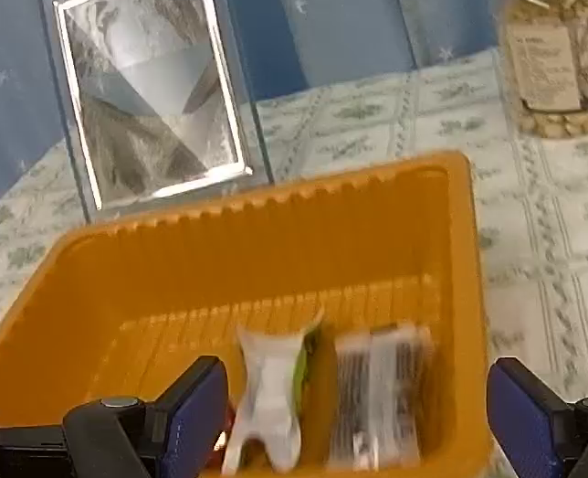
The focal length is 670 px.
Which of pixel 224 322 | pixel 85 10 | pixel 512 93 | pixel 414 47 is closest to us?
pixel 224 322

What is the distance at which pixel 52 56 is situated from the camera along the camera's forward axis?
0.566 m

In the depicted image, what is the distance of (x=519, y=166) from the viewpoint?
46.7 centimetres

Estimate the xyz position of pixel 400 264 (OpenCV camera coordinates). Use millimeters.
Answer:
(62, 15, 394)

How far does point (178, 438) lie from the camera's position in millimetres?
102

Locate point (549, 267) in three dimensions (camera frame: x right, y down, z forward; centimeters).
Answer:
(14.2, 1.7, 36.5)

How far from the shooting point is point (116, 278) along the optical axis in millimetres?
445

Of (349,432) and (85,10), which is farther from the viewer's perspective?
(85,10)

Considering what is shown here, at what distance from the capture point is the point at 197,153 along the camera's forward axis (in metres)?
0.550

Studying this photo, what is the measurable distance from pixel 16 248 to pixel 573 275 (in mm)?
508

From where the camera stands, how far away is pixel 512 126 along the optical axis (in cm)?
52.4

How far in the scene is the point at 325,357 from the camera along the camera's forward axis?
35.8 centimetres

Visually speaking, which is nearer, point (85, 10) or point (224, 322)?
point (224, 322)

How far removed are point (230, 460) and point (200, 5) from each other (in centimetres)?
37.6

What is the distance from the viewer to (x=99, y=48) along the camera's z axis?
0.556m

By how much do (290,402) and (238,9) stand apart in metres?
0.572

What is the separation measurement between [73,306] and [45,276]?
2.7cm

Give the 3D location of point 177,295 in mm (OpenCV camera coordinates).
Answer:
(-76, 37, 439)

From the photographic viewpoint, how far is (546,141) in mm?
484

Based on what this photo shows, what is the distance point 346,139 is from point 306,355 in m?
0.301

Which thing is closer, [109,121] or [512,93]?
[512,93]

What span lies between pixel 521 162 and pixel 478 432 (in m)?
0.303

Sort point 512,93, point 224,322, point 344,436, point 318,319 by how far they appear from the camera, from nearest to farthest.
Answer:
point 344,436
point 318,319
point 224,322
point 512,93
